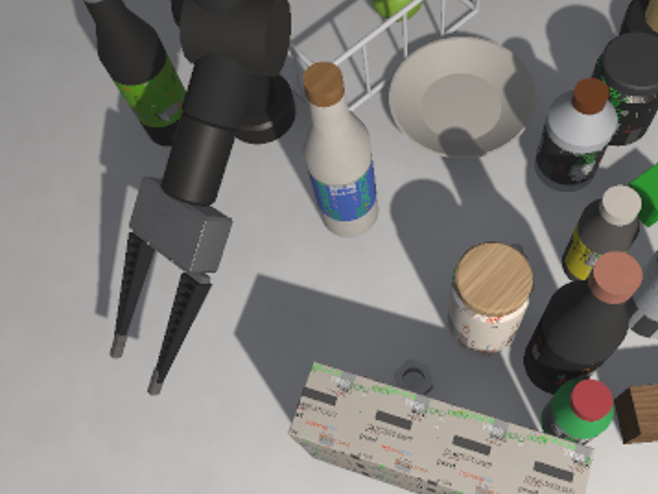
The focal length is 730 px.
depth from camera for the bottle at pixel (583,323)
Give it in mm. Answer in JSON. Answer: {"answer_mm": 512}
From the camera's point of view, is the spot at pixel (271,109) more than 340 millimetres away? Answer in JSON. Answer: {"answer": true}
How much distance separates the camera from the spot at pixel (443,467)? Give it in mm. Answer in JSON. Answer: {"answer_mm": 512}
How far are the spot at pixel (148,282) and the bottle at pixel (583,323) from each other? Give it in mm. Answer in JSON. Answer: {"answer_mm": 436}
Compute the depth difference, the spot at pixel (45,0) minus the spot at pixel (323,177). Give it in mm. Answer in JSON. Answer: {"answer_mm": 288}
